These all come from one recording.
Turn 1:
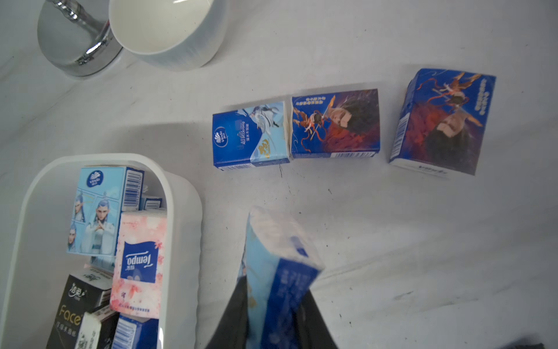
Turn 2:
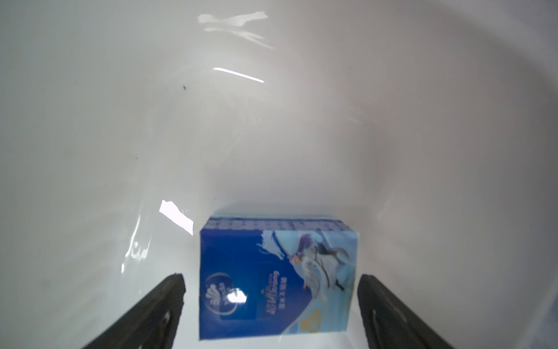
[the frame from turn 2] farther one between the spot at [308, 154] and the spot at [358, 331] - the spot at [358, 331]
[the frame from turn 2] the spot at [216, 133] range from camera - 10.4 cm
